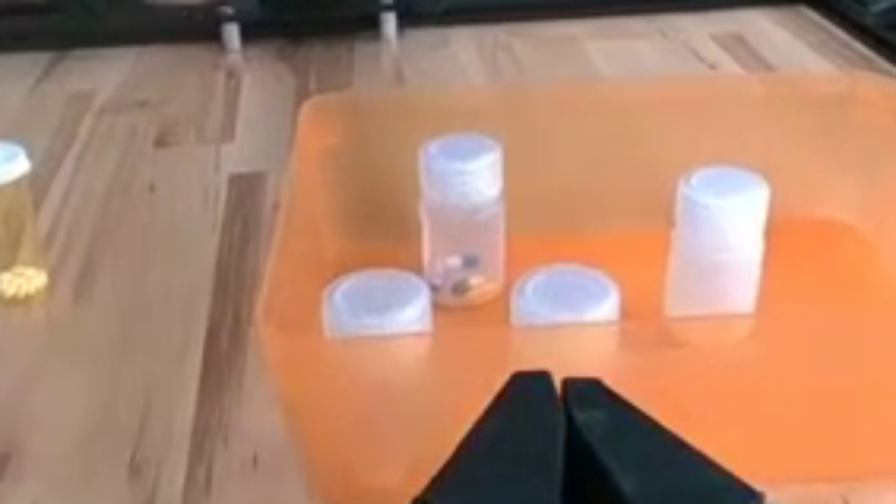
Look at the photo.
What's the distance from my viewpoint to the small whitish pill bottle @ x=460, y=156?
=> It's about 14.7 inches away.
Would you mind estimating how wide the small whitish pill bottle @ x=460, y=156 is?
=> It's about 1.2 inches across.
